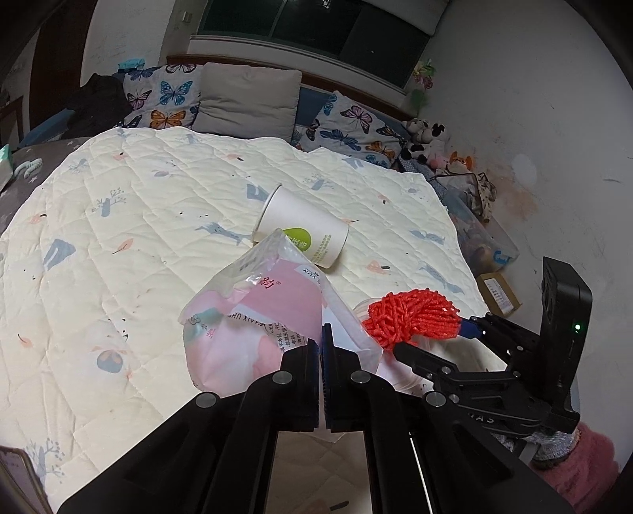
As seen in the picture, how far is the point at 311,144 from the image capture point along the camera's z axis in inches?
51.46

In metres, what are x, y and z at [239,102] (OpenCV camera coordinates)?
(-0.432, -0.940, 1.091)

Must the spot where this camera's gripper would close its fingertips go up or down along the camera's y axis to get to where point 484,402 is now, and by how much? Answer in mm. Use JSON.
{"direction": "down", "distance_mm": 49}

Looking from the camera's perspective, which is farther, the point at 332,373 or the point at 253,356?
the point at 253,356

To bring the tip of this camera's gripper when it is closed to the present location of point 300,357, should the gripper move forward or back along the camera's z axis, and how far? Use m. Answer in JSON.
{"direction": "back", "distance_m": 0.038}

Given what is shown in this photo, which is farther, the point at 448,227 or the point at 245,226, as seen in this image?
the point at 448,227

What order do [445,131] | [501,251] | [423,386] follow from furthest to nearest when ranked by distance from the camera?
1. [445,131]
2. [501,251]
3. [423,386]

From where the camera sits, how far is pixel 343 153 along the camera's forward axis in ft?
4.26

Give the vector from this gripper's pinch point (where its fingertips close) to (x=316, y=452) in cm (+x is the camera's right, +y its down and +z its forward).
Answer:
(0.1, 10.0, 1.1)

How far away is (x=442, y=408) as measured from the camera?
0.06m

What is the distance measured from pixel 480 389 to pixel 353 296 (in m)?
0.16

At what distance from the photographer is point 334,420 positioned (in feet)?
0.22

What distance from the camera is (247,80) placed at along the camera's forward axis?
1.03 m

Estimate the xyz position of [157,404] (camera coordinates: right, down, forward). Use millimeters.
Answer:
(-112, 96, 125)

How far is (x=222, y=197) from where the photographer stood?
0.29 meters

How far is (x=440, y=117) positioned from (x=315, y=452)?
203.2 centimetres

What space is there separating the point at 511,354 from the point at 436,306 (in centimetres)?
8.8

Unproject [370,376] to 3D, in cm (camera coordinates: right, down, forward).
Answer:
(2.0, 3.8, 7.9)

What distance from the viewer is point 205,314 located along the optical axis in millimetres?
121

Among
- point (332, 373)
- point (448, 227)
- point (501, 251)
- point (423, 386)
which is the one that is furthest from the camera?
point (501, 251)

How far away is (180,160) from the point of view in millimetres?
317

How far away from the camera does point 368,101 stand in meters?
1.52

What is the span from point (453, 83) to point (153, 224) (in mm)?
2098

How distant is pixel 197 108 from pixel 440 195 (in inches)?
58.05

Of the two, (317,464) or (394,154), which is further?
(394,154)

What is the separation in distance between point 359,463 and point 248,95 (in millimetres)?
1527

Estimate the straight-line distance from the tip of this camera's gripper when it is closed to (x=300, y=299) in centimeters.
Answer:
2.0
